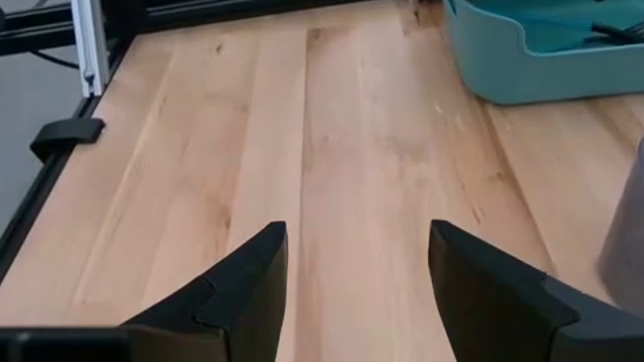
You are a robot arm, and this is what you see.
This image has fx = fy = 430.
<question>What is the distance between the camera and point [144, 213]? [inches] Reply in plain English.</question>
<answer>The estimated depth of point [144, 213] from the camera is 11.9 inches.</answer>
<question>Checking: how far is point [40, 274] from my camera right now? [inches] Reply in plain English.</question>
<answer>Point [40, 274] has a depth from the camera of 11.1 inches.</answer>
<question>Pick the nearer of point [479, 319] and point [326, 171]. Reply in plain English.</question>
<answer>The nearer to the camera, of point [479, 319] and point [326, 171], is point [479, 319].</answer>
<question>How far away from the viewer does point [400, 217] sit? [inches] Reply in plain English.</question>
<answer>The depth of point [400, 217] is 10.6 inches.</answer>
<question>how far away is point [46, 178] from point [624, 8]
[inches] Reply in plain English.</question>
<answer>Straight-line distance, point [624, 8] to point [46, 178]: 19.8 inches.</answer>
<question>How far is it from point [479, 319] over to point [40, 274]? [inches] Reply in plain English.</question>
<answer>Going straight from point [479, 319] to point [40, 274] covers 11.5 inches.</answer>
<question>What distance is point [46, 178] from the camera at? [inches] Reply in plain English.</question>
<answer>Along the camera's viewing axis, point [46, 178] is 13.5 inches out.</answer>
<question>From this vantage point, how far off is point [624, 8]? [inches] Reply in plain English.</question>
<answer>In camera coordinates, point [624, 8] has a depth of 14.3 inches.</answer>
